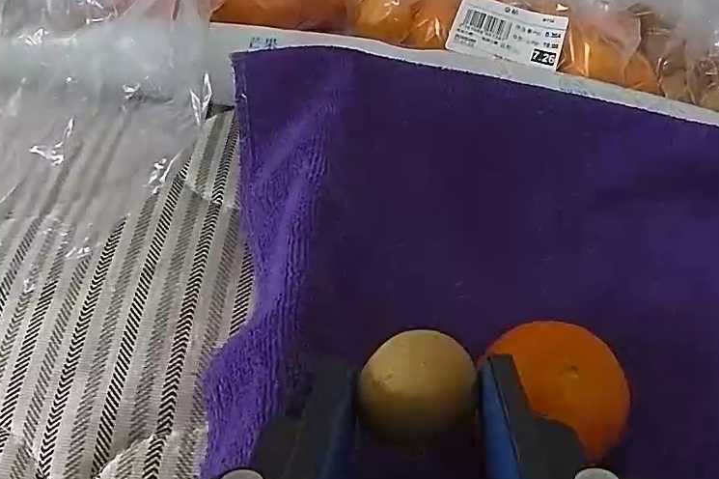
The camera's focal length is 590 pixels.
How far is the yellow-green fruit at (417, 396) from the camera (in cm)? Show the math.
Actual span ≈ 2.3 cm
Opposite edges: (417, 329), (417, 442)
Span in pixels = 442 − 329 = 113 px
Distance = focal length × actual span ÷ span in pixels = 590 × 2.3 ÷ 113 = 12.0 cm
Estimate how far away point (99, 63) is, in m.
0.188
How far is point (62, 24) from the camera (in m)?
0.178
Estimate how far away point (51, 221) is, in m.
0.178
